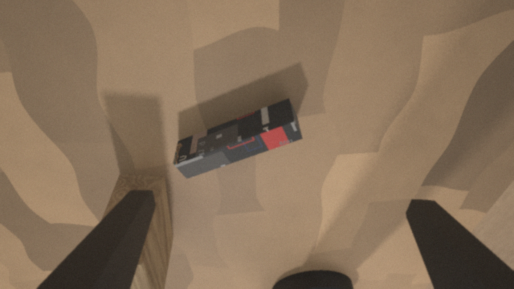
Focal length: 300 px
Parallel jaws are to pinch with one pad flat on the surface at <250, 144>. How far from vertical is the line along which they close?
0 degrees
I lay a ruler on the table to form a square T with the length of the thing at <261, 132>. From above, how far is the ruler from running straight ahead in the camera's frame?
24 degrees
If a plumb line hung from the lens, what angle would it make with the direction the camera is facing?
42 degrees
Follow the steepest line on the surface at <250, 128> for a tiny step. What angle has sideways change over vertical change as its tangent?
0 degrees
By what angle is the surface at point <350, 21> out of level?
0 degrees
